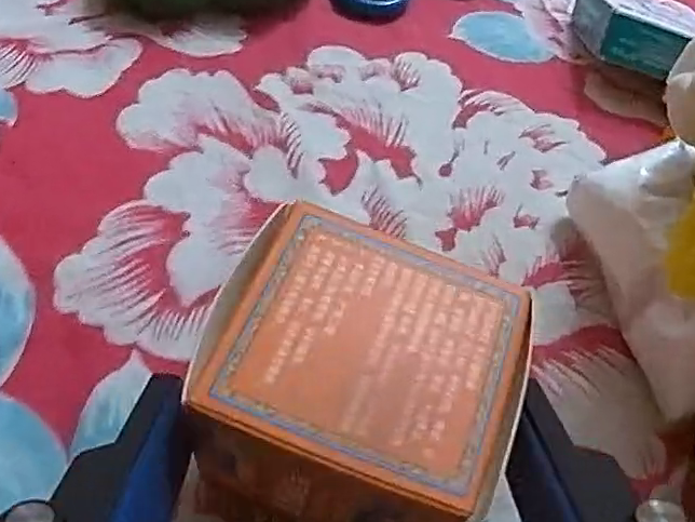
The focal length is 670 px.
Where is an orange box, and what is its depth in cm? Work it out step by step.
Location: (362, 357)
Edge pixels: (202, 338), (506, 461)
Size in pixels = sqrt((506 - 202)^2 + (461 - 338)^2) = 328 px
Physical size: about 5.1 cm
Depth = focal length * physical size / size in pixels = 670 * 5.1 / 328 = 10.4 cm
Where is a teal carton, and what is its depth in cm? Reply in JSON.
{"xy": [627, 29], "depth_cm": 21.0}
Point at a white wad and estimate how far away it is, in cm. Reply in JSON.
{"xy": [648, 249], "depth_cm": 15.3}
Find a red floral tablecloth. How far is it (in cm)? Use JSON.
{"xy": [11, 175], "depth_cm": 16.5}
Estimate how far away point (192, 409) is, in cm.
9.3
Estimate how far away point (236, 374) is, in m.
0.096
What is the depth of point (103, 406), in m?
0.132
